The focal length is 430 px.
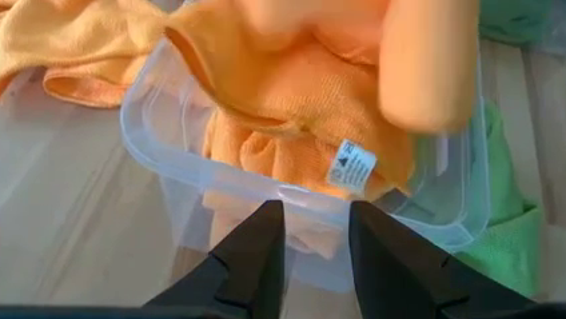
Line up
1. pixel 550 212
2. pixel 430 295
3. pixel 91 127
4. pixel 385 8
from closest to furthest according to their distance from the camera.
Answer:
pixel 430 295
pixel 385 8
pixel 91 127
pixel 550 212

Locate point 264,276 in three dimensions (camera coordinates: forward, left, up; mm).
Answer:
(71, 3, -19)

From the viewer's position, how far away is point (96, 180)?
0.346 meters

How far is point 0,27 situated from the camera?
0.371 m

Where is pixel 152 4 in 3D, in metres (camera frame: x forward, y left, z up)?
(0.437, 0.133, 0.159)

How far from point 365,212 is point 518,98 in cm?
47.9

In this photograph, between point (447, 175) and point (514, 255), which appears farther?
point (514, 255)

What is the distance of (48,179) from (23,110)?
0.251 ft

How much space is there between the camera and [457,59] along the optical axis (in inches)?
6.73

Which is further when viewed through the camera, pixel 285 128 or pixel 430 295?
pixel 285 128

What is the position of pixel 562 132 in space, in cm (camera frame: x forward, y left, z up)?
(47.5, -31.0, 3.0)

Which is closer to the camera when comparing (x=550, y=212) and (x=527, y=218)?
(x=527, y=218)

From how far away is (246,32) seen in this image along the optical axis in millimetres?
207

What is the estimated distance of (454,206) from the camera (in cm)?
22.5

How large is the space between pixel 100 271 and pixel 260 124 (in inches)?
7.05

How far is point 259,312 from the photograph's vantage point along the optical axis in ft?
0.212

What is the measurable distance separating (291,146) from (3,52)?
0.895 ft

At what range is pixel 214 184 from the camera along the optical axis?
0.200 m

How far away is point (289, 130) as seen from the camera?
0.215 m

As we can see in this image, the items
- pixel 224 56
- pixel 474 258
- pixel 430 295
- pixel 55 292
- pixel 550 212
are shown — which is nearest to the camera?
pixel 430 295

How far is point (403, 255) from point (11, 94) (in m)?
0.403

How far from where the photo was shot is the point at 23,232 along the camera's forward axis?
1.027ft

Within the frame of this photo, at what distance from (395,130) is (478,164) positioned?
52 mm
